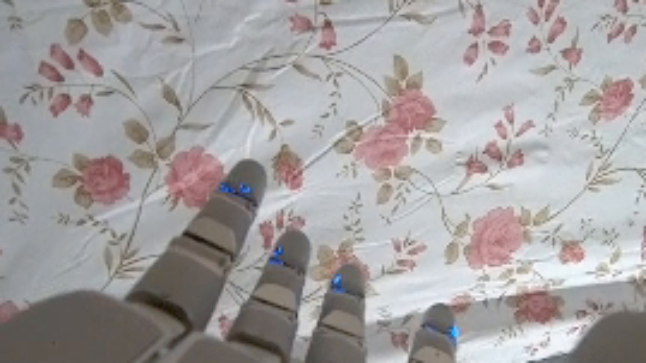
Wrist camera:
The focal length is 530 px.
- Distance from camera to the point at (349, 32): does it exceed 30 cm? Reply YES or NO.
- YES
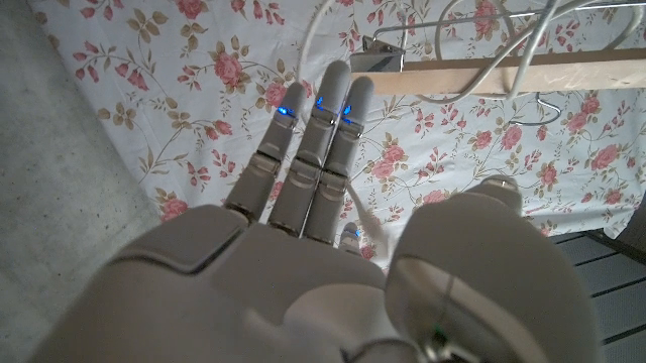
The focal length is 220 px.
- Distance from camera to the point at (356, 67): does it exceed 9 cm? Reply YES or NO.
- YES
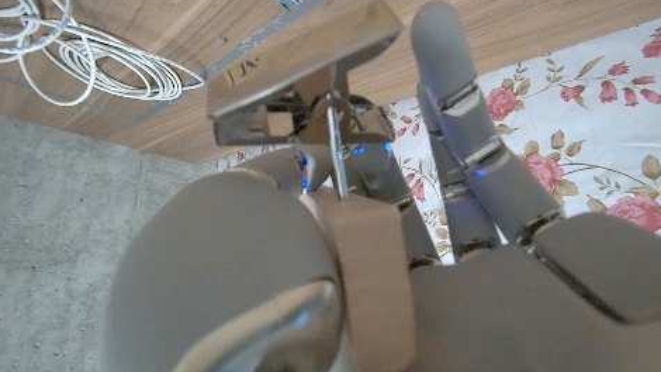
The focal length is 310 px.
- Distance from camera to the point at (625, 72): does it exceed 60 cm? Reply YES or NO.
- NO
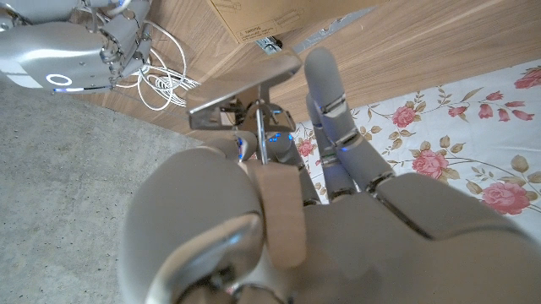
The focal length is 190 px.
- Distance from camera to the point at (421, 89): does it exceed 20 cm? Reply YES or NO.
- YES
